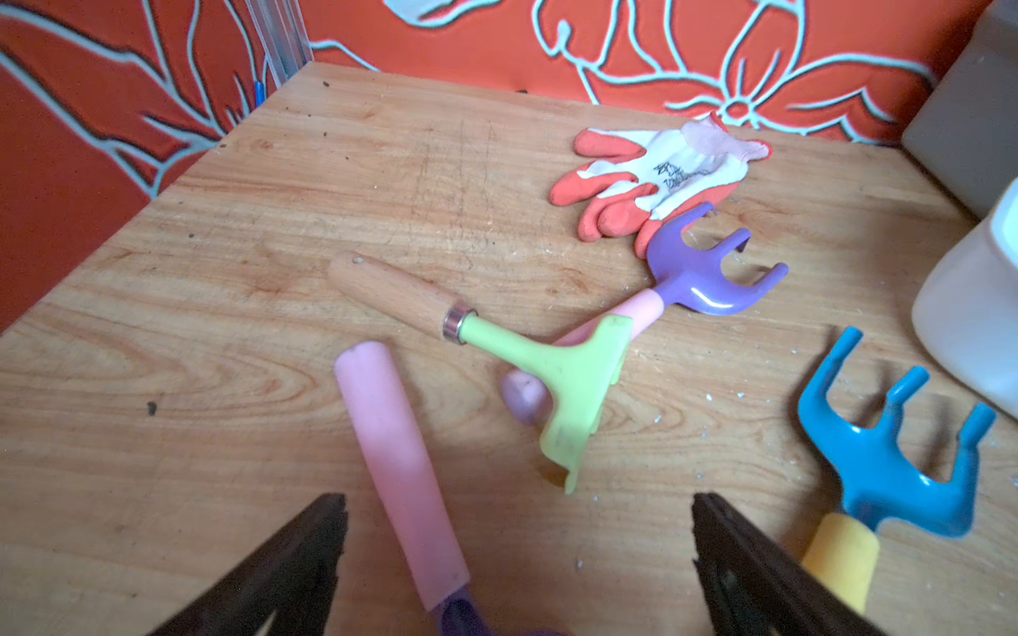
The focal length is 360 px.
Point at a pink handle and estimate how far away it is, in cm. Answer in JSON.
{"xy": [376, 400], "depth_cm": 15.1}
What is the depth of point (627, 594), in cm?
13.7
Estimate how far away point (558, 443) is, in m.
0.132
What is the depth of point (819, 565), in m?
0.136
